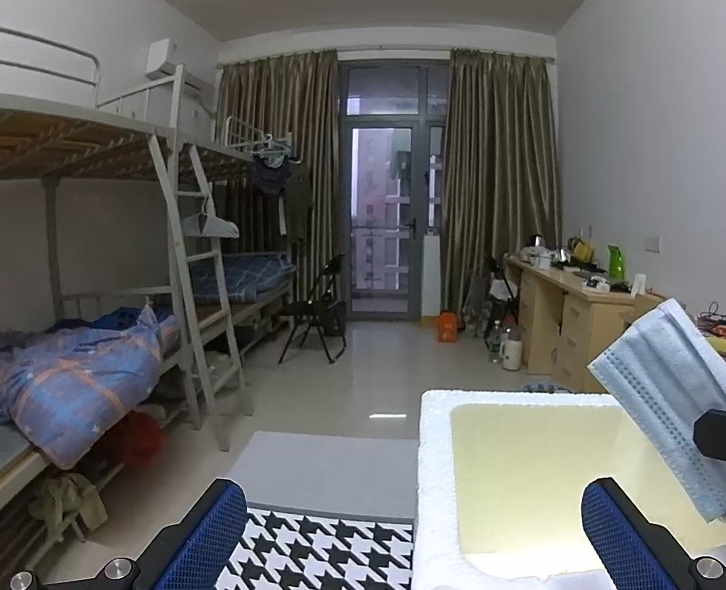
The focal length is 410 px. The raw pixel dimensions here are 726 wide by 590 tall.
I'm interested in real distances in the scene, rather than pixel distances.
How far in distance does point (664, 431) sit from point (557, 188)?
3.814 metres

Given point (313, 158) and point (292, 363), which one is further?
point (313, 158)

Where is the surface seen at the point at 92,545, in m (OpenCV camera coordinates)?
(-1.036, 0.832, 1.029)

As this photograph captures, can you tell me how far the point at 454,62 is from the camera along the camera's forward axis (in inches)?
131.53

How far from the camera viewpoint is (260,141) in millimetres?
2851

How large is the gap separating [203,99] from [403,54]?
1937 millimetres

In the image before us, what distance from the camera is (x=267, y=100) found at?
142.42 inches

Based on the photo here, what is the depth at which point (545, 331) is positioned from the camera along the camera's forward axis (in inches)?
94.32

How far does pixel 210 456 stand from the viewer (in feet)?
5.518

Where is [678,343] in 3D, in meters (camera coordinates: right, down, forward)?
(0.121, 0.014, 0.123)

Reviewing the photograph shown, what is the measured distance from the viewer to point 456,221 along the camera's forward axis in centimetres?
358.7

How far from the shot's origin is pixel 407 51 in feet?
11.292

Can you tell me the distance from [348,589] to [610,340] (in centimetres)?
169.9

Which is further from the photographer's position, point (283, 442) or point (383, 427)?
point (383, 427)

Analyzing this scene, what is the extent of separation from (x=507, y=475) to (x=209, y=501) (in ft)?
0.721

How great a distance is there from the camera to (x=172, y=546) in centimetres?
6.9

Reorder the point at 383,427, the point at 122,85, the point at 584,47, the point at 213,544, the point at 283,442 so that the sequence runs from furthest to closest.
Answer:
1. the point at 584,47
2. the point at 122,85
3. the point at 383,427
4. the point at 283,442
5. the point at 213,544

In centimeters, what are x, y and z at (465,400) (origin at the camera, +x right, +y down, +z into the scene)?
(6.5, 6.6, 24.5)

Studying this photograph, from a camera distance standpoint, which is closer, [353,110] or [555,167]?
[555,167]

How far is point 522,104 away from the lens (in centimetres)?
334.3

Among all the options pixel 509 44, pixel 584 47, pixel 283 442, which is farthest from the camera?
pixel 509 44

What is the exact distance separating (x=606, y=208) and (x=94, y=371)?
9.923 ft

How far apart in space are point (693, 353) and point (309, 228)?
3744 mm
